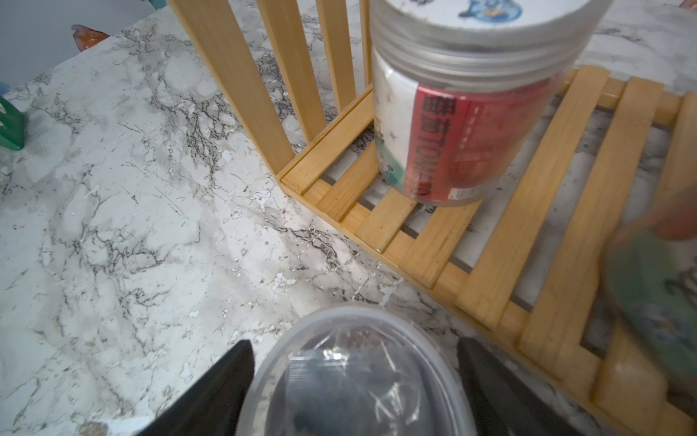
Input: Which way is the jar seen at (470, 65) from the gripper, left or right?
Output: Right
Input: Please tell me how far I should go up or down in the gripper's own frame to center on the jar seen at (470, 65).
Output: Up 9.3 centimetres
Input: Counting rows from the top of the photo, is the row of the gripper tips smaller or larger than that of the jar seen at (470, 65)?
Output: Larger
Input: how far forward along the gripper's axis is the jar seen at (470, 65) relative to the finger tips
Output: 2.7 centimetres
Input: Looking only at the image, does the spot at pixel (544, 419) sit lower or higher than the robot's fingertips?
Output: Lower
